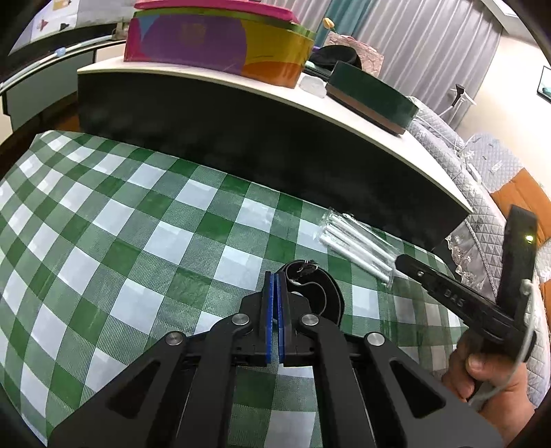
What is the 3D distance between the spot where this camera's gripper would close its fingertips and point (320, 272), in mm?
32

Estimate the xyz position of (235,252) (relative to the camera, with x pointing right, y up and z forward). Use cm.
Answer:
(-3.2, -2.2, 16.9)

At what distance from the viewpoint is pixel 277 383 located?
11.2 cm

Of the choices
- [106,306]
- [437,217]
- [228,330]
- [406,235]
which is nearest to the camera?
[228,330]

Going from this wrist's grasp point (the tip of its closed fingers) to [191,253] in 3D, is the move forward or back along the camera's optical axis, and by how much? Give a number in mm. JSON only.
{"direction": "forward", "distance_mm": 23}

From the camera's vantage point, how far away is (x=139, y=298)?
117 mm

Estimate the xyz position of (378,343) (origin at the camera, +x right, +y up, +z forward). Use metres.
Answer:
(0.038, -0.043, 0.062)

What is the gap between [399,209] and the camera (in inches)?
8.99

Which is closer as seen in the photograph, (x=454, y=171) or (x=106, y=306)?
(x=106, y=306)

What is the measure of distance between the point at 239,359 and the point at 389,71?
7.356ft

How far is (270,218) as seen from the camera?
7.97 inches

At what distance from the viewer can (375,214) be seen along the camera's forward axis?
0.238m

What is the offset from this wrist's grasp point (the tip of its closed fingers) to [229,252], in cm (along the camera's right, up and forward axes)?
(-3.7, 1.3, 3.7)

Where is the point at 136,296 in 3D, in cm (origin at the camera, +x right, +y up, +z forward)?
(-9.5, -4.9, 11.7)

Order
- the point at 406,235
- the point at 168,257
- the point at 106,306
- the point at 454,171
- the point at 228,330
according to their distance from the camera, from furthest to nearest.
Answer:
1. the point at 454,171
2. the point at 406,235
3. the point at 168,257
4. the point at 106,306
5. the point at 228,330

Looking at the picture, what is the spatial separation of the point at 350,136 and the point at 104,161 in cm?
26.6

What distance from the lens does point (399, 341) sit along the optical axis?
0.158 metres

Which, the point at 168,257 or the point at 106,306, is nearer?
the point at 106,306

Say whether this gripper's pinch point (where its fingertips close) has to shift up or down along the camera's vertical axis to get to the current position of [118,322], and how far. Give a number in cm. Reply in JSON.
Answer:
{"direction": "down", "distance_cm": 3.0}

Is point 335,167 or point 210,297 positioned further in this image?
point 335,167

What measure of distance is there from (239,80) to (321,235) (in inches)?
6.85

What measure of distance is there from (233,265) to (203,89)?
6.40 inches

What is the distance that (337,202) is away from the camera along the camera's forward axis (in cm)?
23.4

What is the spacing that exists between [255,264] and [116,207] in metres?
0.136

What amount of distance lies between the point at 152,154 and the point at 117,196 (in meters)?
0.073

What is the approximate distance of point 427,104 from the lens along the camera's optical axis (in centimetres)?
148.4

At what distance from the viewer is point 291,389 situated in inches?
4.37
